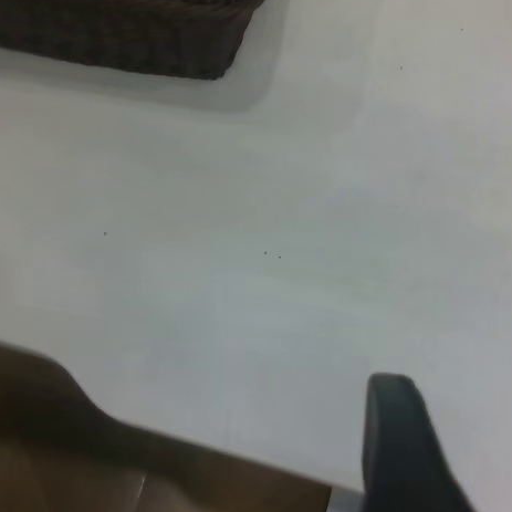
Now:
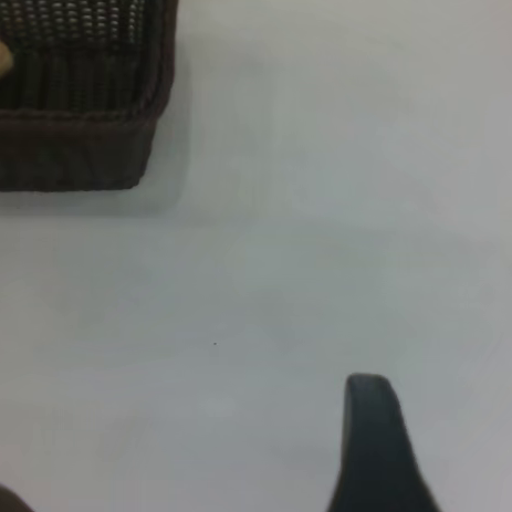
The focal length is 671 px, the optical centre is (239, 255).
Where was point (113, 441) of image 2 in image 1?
[165, 335]
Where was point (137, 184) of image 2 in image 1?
[222, 76]
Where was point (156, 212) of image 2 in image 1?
[237, 110]
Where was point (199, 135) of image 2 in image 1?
[295, 31]
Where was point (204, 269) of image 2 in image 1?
[278, 177]
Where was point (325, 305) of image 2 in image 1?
[399, 235]
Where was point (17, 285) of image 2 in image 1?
[88, 165]
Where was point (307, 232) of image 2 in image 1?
[394, 154]
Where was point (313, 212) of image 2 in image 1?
[403, 134]
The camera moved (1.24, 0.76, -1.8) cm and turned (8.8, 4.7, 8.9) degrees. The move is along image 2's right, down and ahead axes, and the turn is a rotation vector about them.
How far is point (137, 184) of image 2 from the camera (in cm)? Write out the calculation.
In image 1: (222, 76)
Lens distortion: small
With the camera's turn undone = (222, 76) rotated by (-8.8, -4.7, -8.9) degrees = (149, 191)
Parallax in x = 149 - 137 = 12 px
Pixels from centre = 149 - 239 = -90 px
Depth = (focal length · move right - pixels from centre · move ahead) / parallax = (671 · 1.24 - (-90) · (-1.8)) / 12 = (832.04 - 162) / 12 = 670.04 / 12 = 55.8 cm
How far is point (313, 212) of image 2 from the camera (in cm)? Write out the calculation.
In image 1: (403, 134)
Lens distortion: small
With the camera's turn undone = (403, 134) rotated by (-8.8, -4.7, -8.9) degrees = (331, 220)
Parallax in x = 331 - 313 = 18 px
Pixels from centre = 331 - 239 = 92 px
Depth = (focal length · move right - pixels from centre · move ahead) / parallax = (671 · 1.24 - 92 · (-1.8)) / 18 = (832.04 - (-165.6)) / 18 = 997.64 / 18 = 55.4 cm
